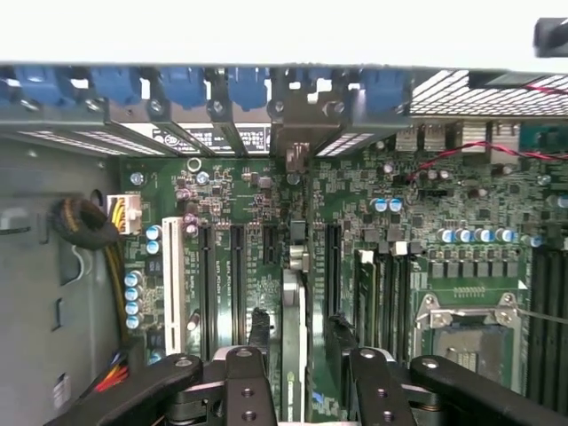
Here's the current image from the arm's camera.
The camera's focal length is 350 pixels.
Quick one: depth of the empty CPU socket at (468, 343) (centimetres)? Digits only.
23.8

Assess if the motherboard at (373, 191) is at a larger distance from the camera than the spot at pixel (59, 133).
yes

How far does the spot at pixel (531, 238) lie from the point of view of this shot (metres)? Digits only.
0.236

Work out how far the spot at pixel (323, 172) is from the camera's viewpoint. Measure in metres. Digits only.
0.228

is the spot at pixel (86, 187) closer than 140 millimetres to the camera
no

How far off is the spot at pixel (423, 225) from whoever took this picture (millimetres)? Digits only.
233

